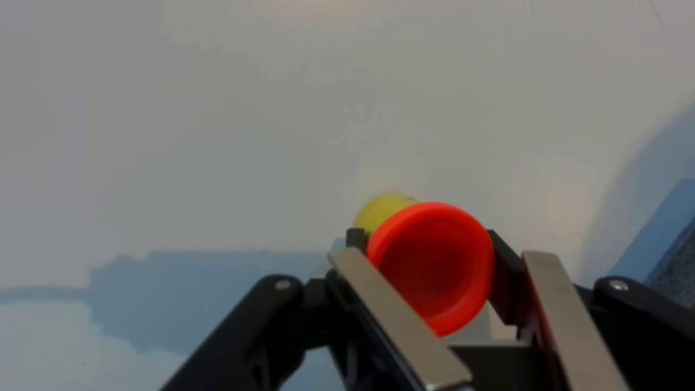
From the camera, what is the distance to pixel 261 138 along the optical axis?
17.8 cm

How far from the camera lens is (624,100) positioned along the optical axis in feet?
0.64

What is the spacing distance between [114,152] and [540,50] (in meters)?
0.20

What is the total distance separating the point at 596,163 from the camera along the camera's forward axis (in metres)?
0.20

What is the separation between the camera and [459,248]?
0.518ft

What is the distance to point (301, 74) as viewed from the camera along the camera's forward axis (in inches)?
6.83

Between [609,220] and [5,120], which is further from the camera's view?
[609,220]

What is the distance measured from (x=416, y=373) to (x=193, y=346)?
162mm

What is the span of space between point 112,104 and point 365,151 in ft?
0.36

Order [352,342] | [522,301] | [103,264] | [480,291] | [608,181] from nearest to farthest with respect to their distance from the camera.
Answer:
[352,342]
[522,301]
[480,291]
[103,264]
[608,181]

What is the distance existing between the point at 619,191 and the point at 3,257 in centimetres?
29.7

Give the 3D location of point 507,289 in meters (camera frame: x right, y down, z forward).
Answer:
(0.056, 0.032, 0.141)

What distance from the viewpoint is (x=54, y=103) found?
0.541 ft

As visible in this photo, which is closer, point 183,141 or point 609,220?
point 183,141

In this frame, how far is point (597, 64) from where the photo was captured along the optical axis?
7.43 inches

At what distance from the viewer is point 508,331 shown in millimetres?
216

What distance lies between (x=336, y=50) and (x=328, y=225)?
0.08 metres

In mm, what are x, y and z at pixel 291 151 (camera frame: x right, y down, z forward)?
(-26, -21, 181)

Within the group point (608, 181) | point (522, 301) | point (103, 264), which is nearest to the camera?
point (522, 301)

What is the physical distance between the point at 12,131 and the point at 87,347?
105mm

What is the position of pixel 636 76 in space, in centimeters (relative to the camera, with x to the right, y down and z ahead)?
(13.8, -5.9, 19.2)

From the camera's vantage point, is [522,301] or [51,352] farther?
[51,352]

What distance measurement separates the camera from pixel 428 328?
89 millimetres
